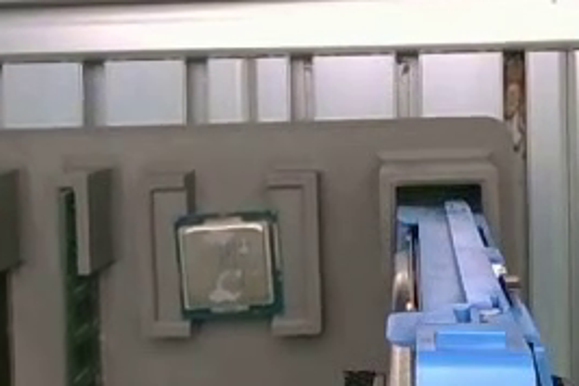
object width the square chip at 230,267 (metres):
0.036
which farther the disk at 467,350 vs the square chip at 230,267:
square chip
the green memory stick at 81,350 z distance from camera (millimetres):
306
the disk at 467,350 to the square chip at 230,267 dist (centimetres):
19.1
